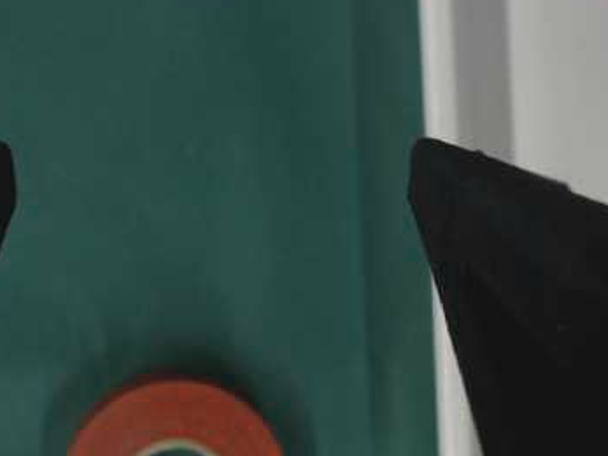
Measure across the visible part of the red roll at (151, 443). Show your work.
True span ≈ 6.7 cm
Edges: (72, 443), (277, 443)
Apparent span = 277 - 72 = 205 px
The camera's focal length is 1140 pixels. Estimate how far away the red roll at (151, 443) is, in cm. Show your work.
Distance = focal length × true span / apparent span = 1140 × 6.7 / 205 = 37.3 cm
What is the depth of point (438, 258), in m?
0.146
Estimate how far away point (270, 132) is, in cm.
38.9
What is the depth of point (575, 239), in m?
0.109
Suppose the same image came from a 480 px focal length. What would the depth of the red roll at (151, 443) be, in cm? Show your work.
Distance = focal length × true span / apparent span = 480 × 6.7 / 205 = 15.7 cm
